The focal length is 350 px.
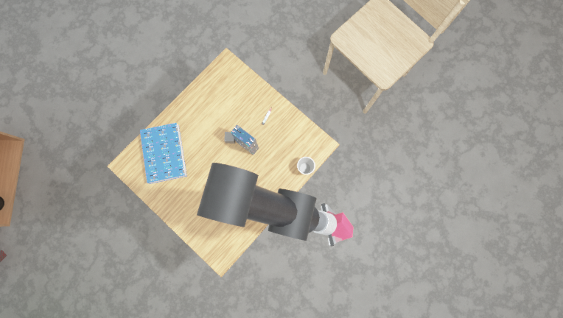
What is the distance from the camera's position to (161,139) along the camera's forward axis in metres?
1.470

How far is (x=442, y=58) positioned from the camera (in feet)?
7.946

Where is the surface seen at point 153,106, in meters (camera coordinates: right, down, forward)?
(-0.861, -0.354, 2.383)

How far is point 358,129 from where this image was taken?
7.678ft

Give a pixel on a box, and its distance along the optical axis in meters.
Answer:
(245, 140), 1.321 meters

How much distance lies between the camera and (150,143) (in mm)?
1468

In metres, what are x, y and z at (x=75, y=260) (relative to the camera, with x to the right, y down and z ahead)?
(-1.278, 0.628, 2.214)

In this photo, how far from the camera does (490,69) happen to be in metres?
2.404

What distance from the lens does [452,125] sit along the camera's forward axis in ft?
7.673

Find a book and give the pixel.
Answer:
[163,153]

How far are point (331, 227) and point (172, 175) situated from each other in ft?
2.448

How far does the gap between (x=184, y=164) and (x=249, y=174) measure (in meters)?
0.853

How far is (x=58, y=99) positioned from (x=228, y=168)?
225.6 cm

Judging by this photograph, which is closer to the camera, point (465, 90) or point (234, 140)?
point (234, 140)

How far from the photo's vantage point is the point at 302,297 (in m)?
2.162

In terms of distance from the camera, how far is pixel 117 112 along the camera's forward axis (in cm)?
237.7

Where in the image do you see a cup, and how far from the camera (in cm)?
[306, 165], 147.5 cm

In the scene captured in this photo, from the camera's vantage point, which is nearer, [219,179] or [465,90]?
[219,179]

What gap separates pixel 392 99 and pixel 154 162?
1618 mm

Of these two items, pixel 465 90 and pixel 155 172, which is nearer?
pixel 155 172
